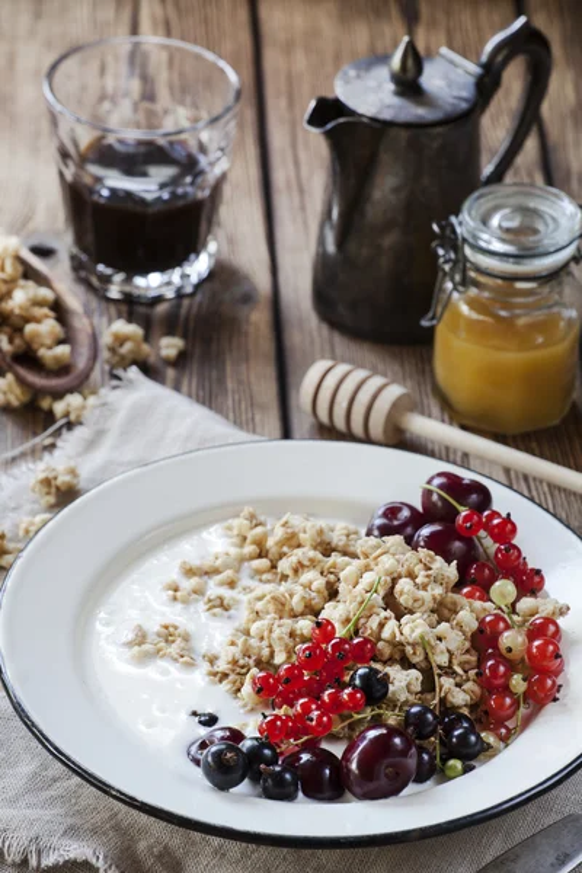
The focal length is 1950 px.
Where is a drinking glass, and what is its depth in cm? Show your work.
Position in the image: (143, 159)
Edge pixels: (140, 37), (146, 301)
Apparent size = sqrt((146 - 140)^2 + (301 - 37)^2) = 264 px
Actual size: about 11.7 cm
Distance from the camera = focal length * actual size / apparent size = 1950 * 11.7 / 264 = 86.4 cm
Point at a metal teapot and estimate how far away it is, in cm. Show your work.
Position in the image: (406, 173)
Edge pixels: (336, 325), (523, 16)
Apparent size = sqrt((523 - 336)^2 + (325 - 16)^2) = 361 px
Actual size: about 14.9 cm
Distance from the camera = focal length * actual size / apparent size = 1950 * 14.9 / 361 = 80.5 cm
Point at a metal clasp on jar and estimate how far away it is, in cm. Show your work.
Position in the image: (447, 268)
Edge pixels: (434, 326), (454, 216)
Apparent size = sqrt((454 - 434)^2 + (326 - 216)^2) = 112 px
Actual size: about 4.5 cm
Distance from the camera = focal length * actual size / apparent size = 1950 * 4.5 / 112 = 78.3 cm
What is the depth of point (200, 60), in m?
0.89
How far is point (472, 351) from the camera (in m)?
0.79
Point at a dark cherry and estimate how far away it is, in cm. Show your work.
Position in the image: (379, 763)
Edge pixels: (348, 790), (408, 735)
Apparent size = sqrt((408 - 348)^2 + (790 - 735)^2) = 81 px
Actual size: about 2.6 cm
Distance from the camera = focal length * actual size / apparent size = 1950 * 2.6 / 81 = 62.6 cm
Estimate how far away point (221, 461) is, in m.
0.74
